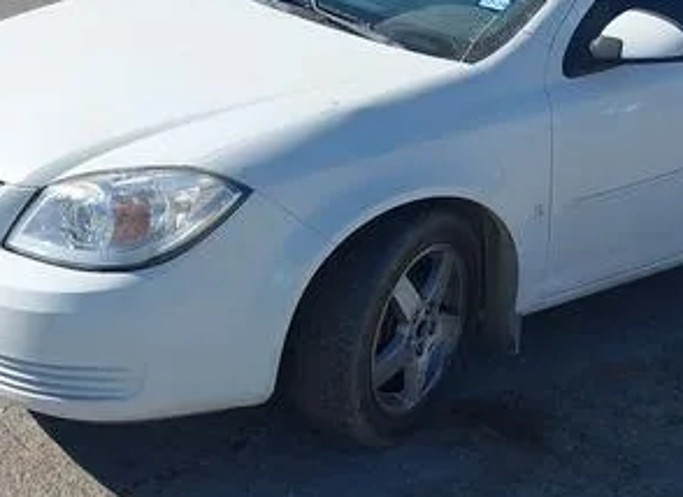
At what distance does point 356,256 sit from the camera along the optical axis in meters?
3.39

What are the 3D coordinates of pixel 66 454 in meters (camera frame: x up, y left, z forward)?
(-0.56, 0.75, 3.59)

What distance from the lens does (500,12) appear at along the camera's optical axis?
377 cm

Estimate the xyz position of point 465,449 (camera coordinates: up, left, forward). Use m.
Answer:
(-0.59, -0.37, 3.70)

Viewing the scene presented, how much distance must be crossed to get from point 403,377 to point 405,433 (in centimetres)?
16

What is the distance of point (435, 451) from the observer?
12.1ft

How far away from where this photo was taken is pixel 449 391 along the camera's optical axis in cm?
391

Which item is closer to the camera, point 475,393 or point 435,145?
point 435,145

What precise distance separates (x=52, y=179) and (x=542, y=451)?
1.60 meters

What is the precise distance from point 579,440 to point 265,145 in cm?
137

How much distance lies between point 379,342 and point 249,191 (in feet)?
2.29

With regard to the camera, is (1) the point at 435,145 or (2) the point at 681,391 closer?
(1) the point at 435,145

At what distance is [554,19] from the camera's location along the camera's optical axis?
3721 mm

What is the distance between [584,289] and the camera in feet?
13.2

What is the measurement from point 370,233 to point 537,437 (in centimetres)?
87

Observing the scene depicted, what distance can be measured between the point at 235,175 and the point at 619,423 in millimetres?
1528

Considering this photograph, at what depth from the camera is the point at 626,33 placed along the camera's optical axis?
368cm

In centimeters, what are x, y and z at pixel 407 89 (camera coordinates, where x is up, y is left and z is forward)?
(44, -18, 344)

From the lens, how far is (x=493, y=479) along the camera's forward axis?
355 cm

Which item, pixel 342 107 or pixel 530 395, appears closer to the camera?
pixel 342 107

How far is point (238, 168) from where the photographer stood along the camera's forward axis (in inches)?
123
